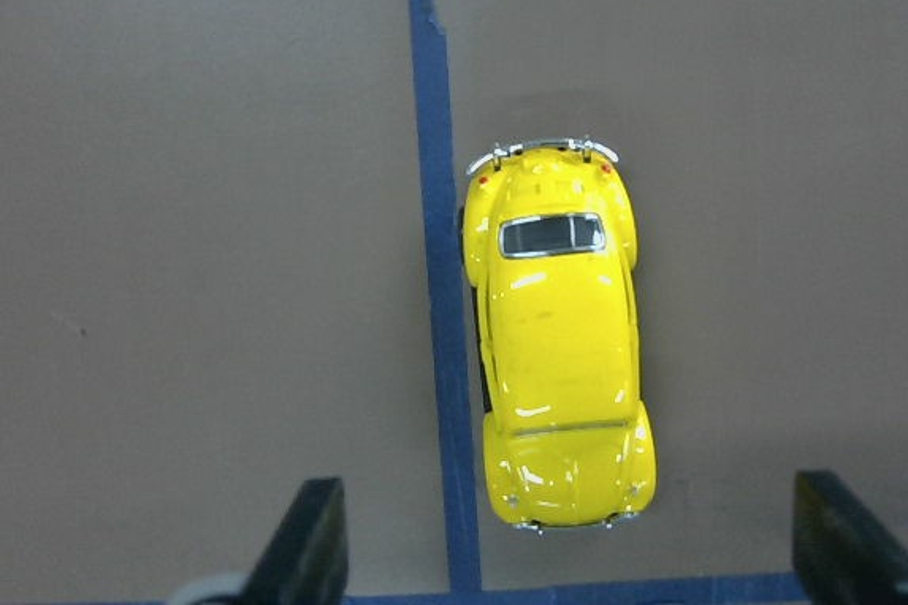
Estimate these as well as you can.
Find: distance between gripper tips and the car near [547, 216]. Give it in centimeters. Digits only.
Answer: 6.6
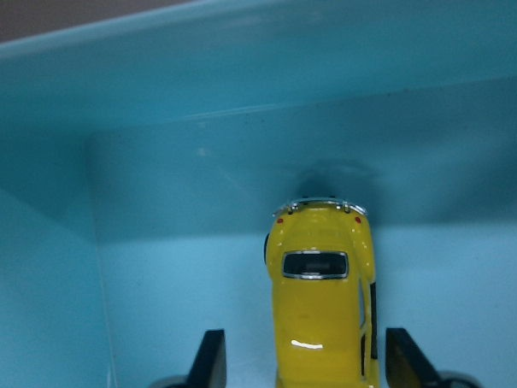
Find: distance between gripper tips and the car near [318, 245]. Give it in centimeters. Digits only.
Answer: 4.2
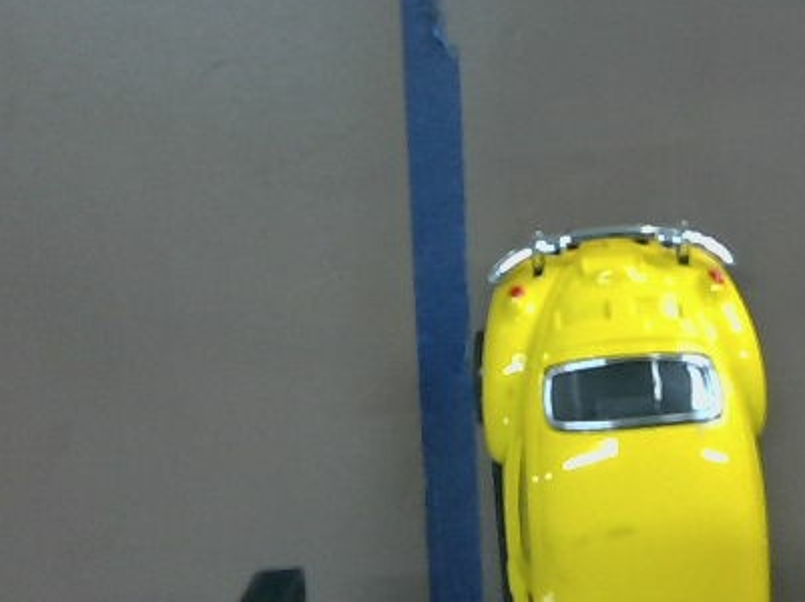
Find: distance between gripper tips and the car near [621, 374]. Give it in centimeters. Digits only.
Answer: 4.4
